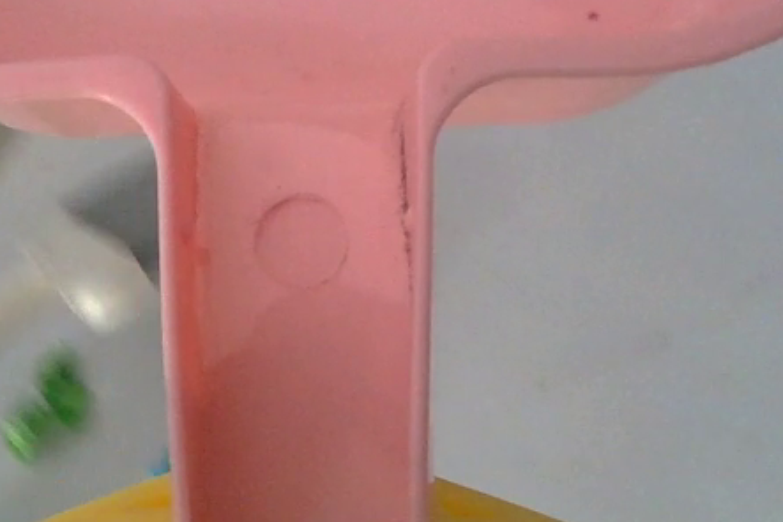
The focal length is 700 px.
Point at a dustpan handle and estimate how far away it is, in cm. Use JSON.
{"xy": [296, 222], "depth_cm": 7.0}
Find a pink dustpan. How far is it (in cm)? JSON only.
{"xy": [280, 0], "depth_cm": 10.7}
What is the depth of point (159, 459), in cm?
44.8
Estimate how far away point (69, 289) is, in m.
0.285
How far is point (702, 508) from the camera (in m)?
0.311
